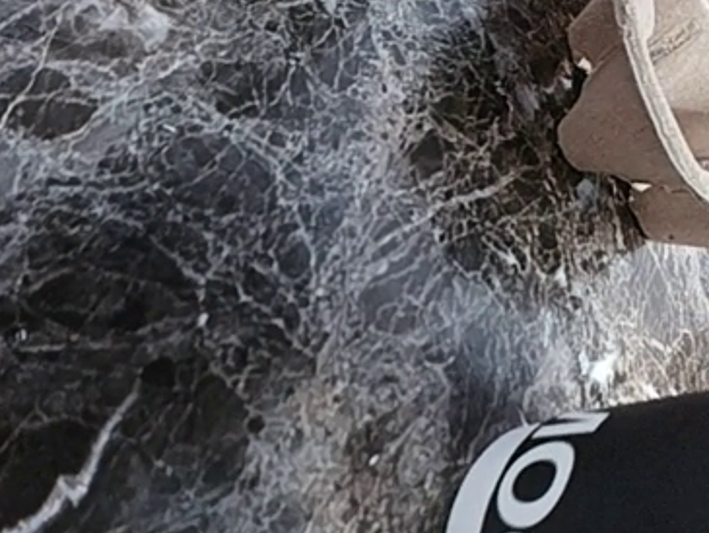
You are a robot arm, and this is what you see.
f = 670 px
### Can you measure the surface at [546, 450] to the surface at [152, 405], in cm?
approx. 7.6 centimetres

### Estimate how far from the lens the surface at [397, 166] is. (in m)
approx. 0.152 metres

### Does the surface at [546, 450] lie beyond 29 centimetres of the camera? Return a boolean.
false

